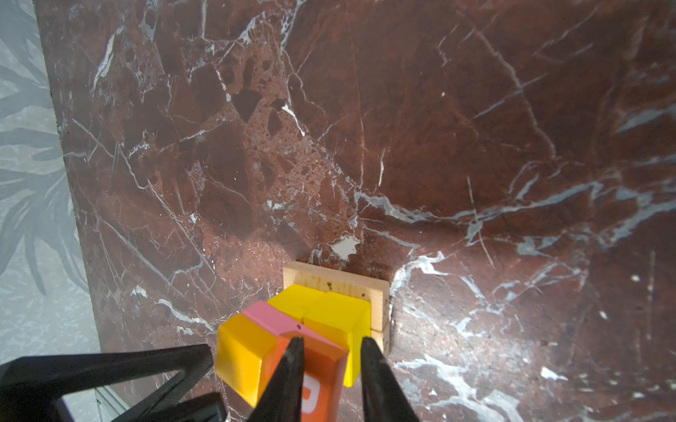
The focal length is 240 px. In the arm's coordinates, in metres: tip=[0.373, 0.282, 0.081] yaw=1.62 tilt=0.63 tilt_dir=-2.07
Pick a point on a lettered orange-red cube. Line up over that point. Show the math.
Lettered orange-red cube: at (325, 356)
Spot straight below the gripper: (375, 291)
Offset right in the image: about -0.002 m
Offset up in the image: about -0.006 m
Image right, in the arm's axes = (cos(yaw), sin(yaw)) = (cos(1.62), sin(1.62)) = (-0.049, 0.999)
Image up, in the arm's axes = (-sin(yaw), cos(yaw)) = (-0.999, -0.049)
Move = offset right * image right + offset up * image up = -0.002 * (-0.049, 0.999) + (-0.006) * (-0.999, -0.049) = (0.006, -0.002) m
Target = tip + move = (0.373, 0.282) + (0.006, -0.002) = (0.379, 0.280) m
Length of the move = sqrt(0.006^2 + (-0.002)^2) = 0.006 m
Lined up before the move (within 0.02 m)? 0.006 < 0.02, so yes
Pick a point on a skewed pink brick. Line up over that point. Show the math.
Skewed pink brick: at (261, 312)
Spot straight below the gripper: (375, 291)
Offset right in the image: about -0.049 m
Offset up in the image: about -0.007 m
Image right, in the arm's axes = (cos(yaw), sin(yaw)) = (cos(1.62), sin(1.62)) = (-0.049, 0.999)
Image up, in the arm's axes = (-sin(yaw), cos(yaw)) = (-0.999, -0.049)
Move = offset right * image right + offset up * image up = -0.049 * (-0.049, 0.999) + (-0.007) * (-0.999, -0.049) = (0.009, -0.049) m
Target = tip + move = (0.373, 0.282) + (0.009, -0.049) = (0.382, 0.233) m
Length of the move = sqrt(0.009^2 + (-0.049)^2) = 0.050 m
Lined up before the move (within 0.02 m)? 0.050 >= 0.02, so no
